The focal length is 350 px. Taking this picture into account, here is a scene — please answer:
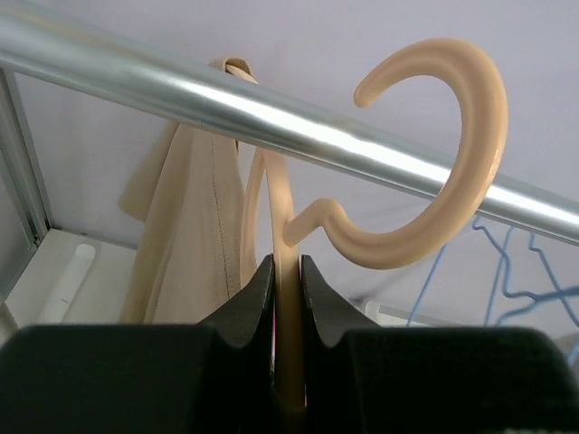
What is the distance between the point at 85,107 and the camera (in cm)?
39.0

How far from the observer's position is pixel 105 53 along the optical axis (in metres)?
0.10

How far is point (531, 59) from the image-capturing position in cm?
31.2

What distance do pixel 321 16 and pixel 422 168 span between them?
0.22 meters

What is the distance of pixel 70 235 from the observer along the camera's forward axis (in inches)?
22.54

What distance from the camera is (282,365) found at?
10.9 centimetres

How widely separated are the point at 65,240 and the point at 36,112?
24.0 cm

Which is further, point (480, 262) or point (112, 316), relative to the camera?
point (480, 262)

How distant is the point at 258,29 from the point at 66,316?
0.47m

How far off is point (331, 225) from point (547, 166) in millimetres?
409

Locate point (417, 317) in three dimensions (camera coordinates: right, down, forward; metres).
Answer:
(0.270, 0.212, 0.760)

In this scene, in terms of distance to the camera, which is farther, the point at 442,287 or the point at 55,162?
the point at 442,287

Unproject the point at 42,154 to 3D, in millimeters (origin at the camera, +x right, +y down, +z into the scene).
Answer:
(-323, -85, 453)

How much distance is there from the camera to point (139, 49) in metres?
0.10

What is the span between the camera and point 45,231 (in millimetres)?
562

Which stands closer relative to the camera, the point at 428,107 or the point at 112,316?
the point at 428,107

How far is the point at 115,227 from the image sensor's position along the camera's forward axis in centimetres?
57.3

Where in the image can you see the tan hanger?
[481,136]
